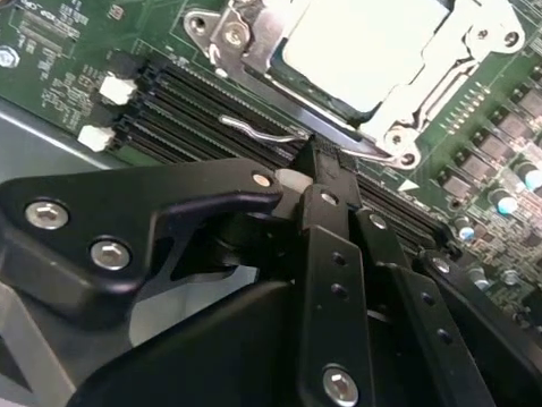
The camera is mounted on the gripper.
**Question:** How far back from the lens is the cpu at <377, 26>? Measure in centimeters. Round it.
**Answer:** 15 cm.

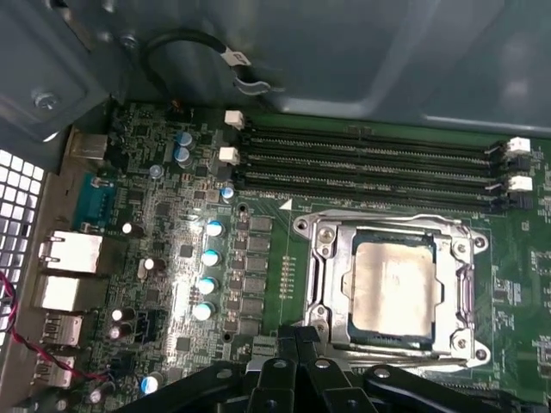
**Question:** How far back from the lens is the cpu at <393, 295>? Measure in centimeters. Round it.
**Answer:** 17 cm.

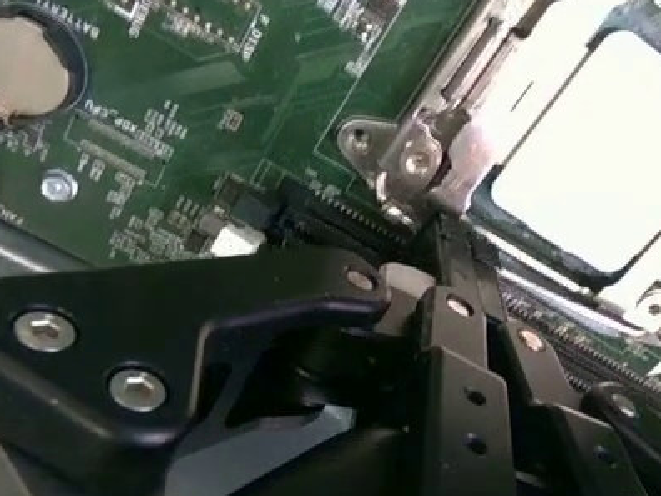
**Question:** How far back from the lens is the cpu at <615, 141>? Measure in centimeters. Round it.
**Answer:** 13 cm.

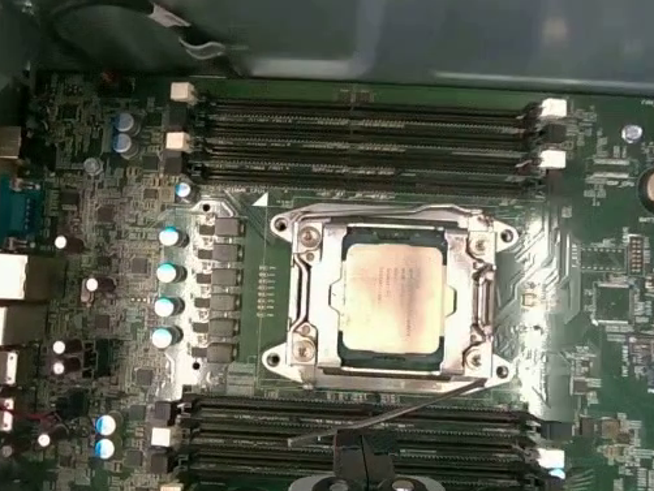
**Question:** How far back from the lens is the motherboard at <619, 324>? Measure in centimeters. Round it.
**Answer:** 21 cm.

